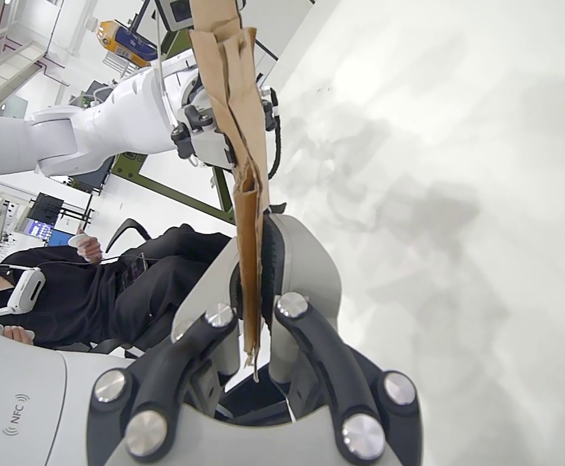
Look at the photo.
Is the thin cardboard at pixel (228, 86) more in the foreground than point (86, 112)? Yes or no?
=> yes
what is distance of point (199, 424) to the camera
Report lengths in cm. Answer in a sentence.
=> Point (199, 424) lies at roughly 5.9 centimeters from the camera.
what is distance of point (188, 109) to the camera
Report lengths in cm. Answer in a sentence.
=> Measured from the camera, point (188, 109) is 23.7 centimeters away.
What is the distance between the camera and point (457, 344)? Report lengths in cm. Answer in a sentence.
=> Point (457, 344) is at a depth of 21.2 centimeters.
